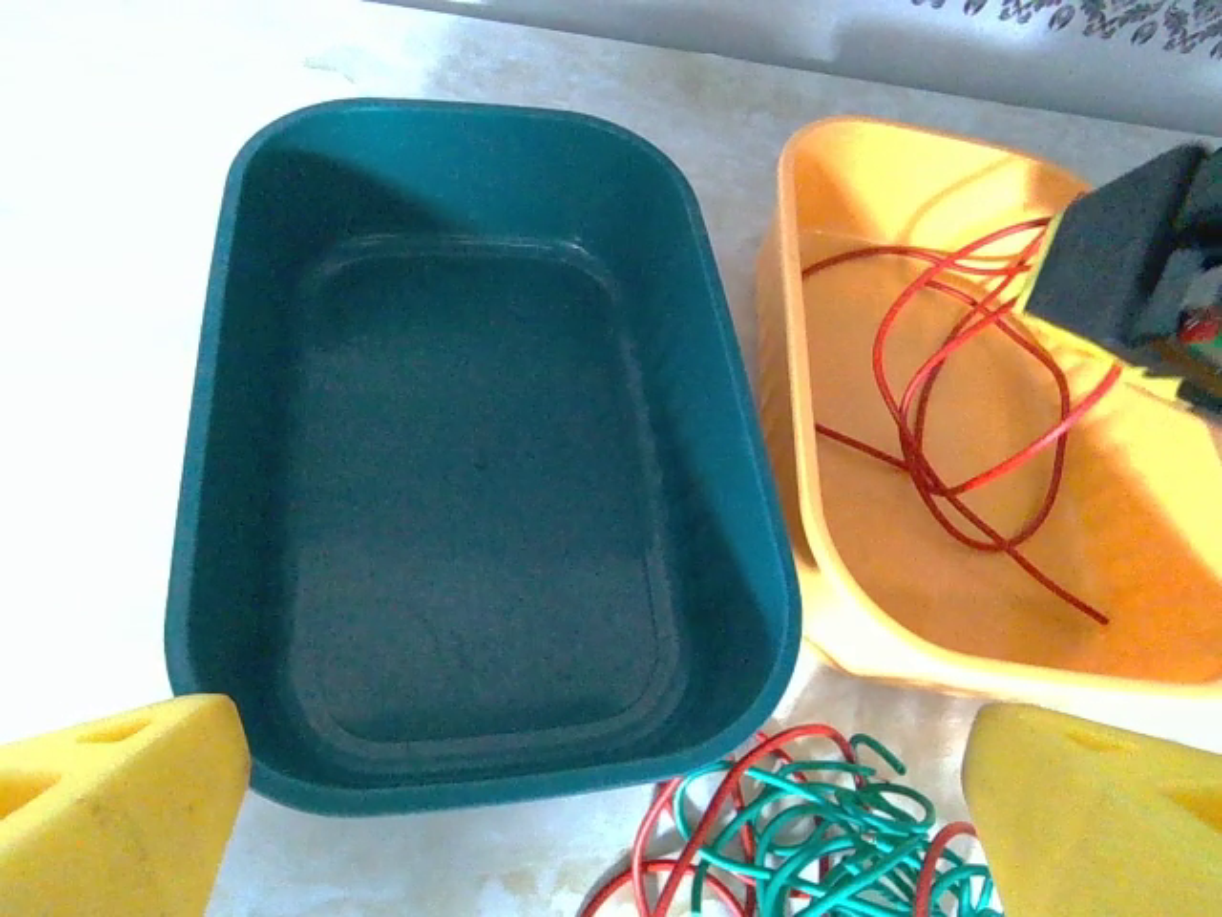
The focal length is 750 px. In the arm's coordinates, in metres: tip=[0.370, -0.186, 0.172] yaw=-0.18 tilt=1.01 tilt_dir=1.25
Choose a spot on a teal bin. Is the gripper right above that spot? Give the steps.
Teal bin: at (485, 568)
Spot straight below the gripper: (485, 838)
Gap right in the image ≈ -0.008 m
Gap up in the image ≈ 0.086 m
Image right, in the arm's axes = (cos(yaw), sin(yaw)) = (cos(-0.18), sin(-0.18)) = (0.984, -0.179)
Image up, in the arm's axes = (-sin(yaw), cos(yaw)) = (0.179, 0.984)
Move = gap right · image right + gap up · image up = -0.008 · (0.984, -0.179) + 0.086 · (0.179, 0.984) = (0.008, 0.086) m
Target = tip + move = (0.370, -0.186) + (0.008, 0.086) = (0.378, -0.100) m
Length of the move = √(0.008² + 0.086²) = 0.086 m
Lined up (within 0.02 m)? 0.086 ≥ 0.02, so no
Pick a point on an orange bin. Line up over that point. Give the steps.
Orange bin: at (909, 606)
Spot straight below the gripper: (485, 838)
Gap right in the image ≈ 0.154 m
Gap up in the image ≈ 0.083 m
Image right, in the arm's axes = (cos(yaw), sin(yaw)) = (cos(-0.18), sin(-0.18)) = (0.984, -0.179)
Image up, in the arm's axes = (-sin(yaw), cos(yaw)) = (0.179, 0.984)
Move = gap right · image right + gap up · image up = 0.154 · (0.984, -0.179) + 0.083 · (0.179, 0.984) = (0.166, 0.054) m
Target = tip + move = (0.370, -0.186) + (0.166, 0.054) = (0.536, -0.132) m
Length of the move = √(0.166² + 0.054²) = 0.175 m
Lined up before moving (within 0.02 m)? 0.175 ≥ 0.02, so no
